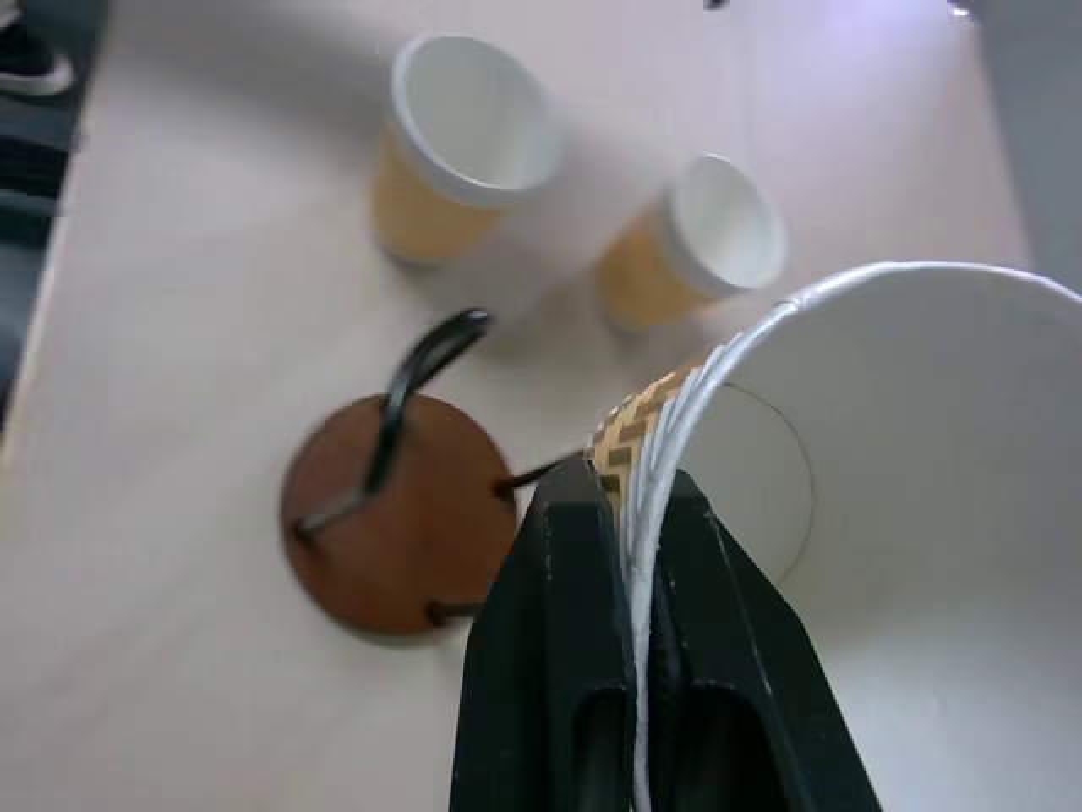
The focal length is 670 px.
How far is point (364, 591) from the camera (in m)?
0.272
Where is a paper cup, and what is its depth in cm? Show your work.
Position in the image: (470, 142)
Edges: (452, 257), (488, 44)
Apparent size = sqrt((488 - 452)^2 + (257 - 44)^2) = 216 px
Physical size: about 9.5 cm
Distance = focal length * physical size / apparent size = 670 * 9.5 / 216 = 29.5 cm
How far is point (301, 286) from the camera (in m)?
0.303
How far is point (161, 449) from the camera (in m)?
0.257
